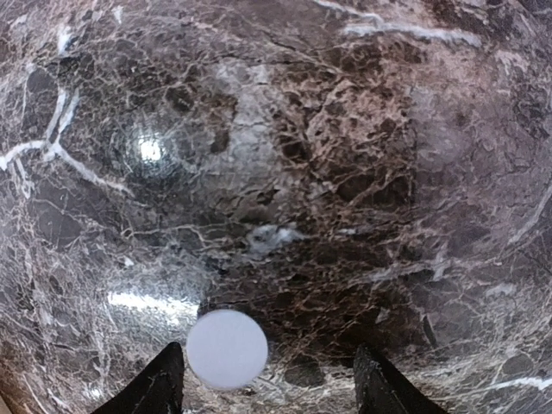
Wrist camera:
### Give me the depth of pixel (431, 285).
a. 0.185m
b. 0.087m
b

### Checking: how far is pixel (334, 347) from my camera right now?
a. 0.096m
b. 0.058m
a

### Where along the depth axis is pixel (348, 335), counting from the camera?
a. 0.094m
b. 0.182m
a

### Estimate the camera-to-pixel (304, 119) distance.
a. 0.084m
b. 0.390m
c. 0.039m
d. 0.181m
a

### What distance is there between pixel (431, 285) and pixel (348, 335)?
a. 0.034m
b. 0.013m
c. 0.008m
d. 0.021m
a

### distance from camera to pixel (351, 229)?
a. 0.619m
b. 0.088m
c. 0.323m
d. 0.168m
b

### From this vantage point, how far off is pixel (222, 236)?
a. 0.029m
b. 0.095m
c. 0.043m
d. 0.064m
b

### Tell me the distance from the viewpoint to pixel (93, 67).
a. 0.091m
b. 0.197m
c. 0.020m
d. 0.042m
a

